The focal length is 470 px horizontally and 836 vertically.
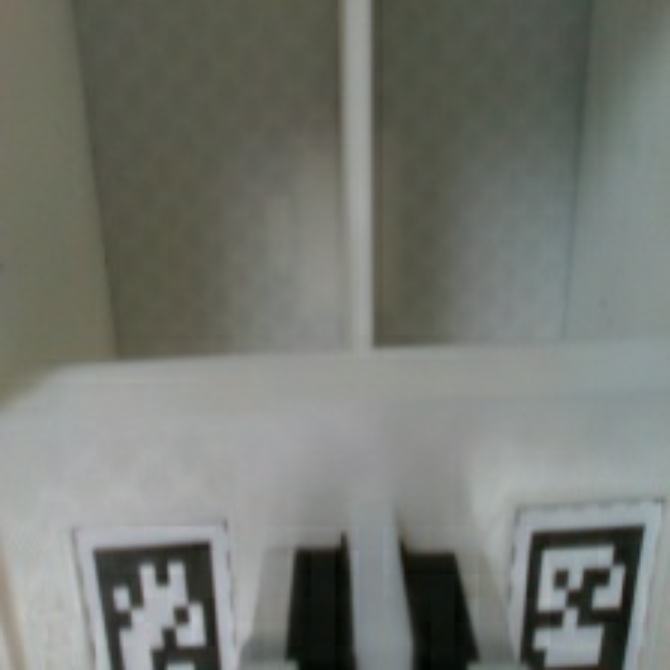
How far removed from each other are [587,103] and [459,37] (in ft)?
0.113

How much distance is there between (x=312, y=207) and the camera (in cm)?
12.3

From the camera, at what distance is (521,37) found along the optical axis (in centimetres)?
11.6

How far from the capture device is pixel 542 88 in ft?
0.389

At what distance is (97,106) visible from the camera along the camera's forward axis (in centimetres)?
12.8

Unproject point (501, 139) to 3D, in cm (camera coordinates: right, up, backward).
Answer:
(4.1, 2.7, -12.1)

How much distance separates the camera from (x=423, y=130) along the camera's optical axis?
119 mm

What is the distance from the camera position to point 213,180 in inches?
4.75

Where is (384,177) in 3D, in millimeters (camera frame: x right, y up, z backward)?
(11, 22, -121)

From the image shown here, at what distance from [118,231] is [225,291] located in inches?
1.25

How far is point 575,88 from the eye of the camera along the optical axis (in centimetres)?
11.9

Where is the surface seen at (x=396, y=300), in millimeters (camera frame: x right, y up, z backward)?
(16, 4, -129)

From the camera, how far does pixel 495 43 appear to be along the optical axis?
0.116 m

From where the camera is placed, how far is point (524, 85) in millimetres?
118

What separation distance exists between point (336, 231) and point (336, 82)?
0.022m

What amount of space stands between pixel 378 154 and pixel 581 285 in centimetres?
6.0

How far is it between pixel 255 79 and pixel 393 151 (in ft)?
0.116

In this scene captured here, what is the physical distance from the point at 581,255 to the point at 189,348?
0.115 m
